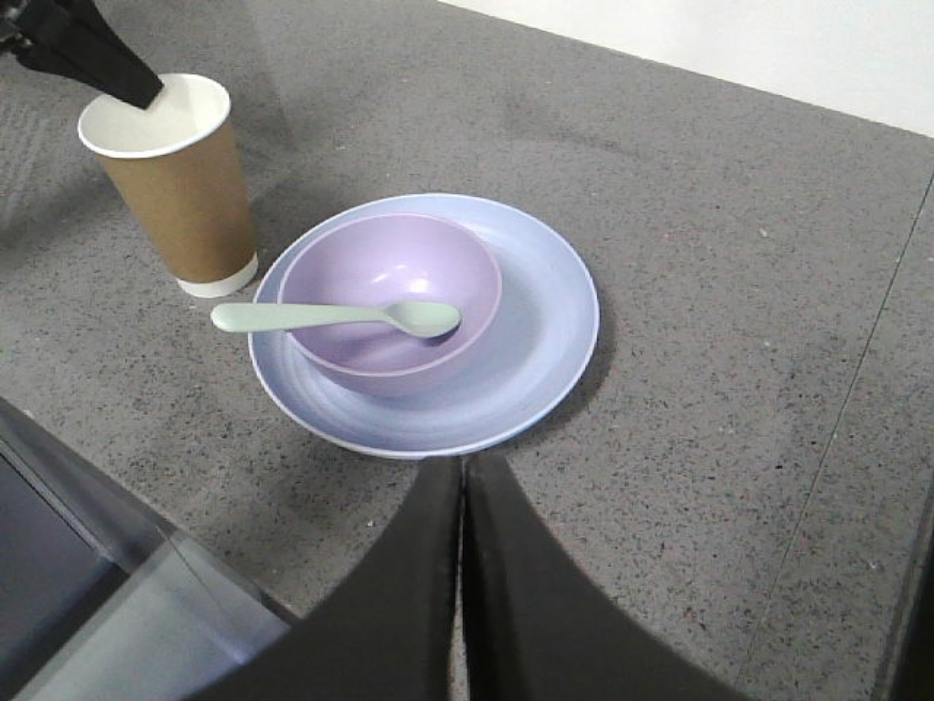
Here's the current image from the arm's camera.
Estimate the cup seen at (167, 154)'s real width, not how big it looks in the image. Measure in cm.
7.7cm.

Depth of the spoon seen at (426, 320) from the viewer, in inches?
17.6in.

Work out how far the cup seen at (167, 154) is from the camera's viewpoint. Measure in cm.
40.1cm.

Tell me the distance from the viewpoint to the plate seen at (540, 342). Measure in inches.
17.9in.

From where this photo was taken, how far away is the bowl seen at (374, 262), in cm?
48.2cm.

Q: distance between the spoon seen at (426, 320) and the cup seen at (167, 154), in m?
0.170m.

